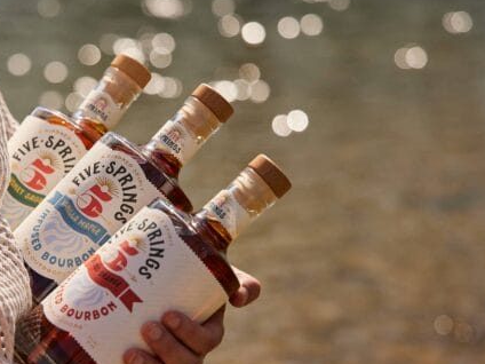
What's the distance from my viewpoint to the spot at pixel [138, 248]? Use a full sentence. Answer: The camera is separated from the spot at pixel [138, 248] by 125cm.
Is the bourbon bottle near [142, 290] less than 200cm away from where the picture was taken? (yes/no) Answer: Yes
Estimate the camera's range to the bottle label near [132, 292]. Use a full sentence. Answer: In camera coordinates, the bottle label near [132, 292] has a depth of 126cm.
